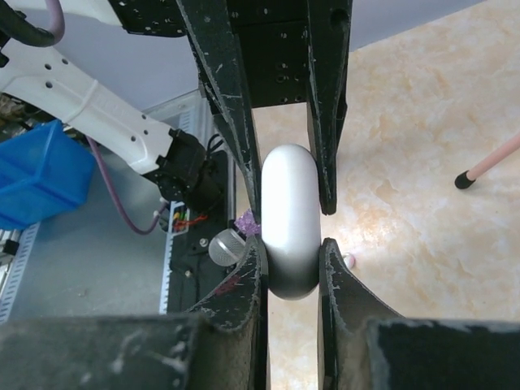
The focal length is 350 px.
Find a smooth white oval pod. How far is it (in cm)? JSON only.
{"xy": [290, 203], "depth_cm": 12.8}
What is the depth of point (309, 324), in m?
0.453
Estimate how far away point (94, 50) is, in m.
0.675
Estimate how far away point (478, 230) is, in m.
0.438
